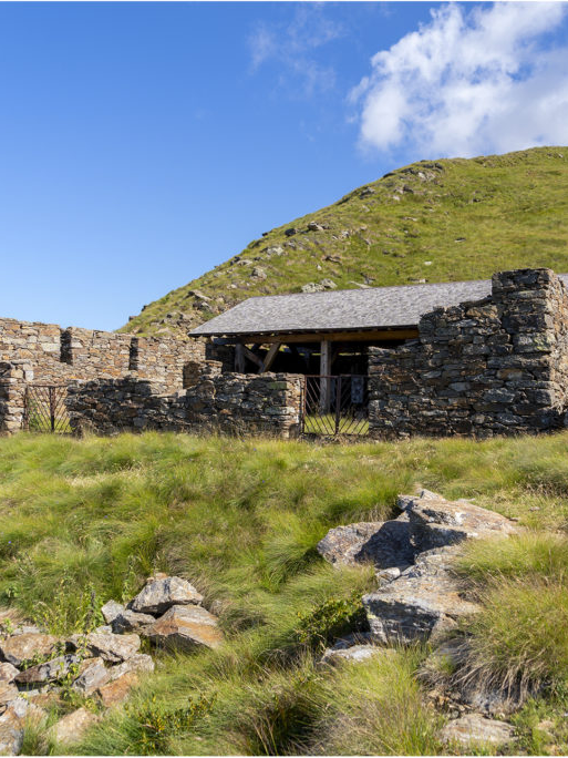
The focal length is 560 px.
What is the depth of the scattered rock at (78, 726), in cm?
449.6
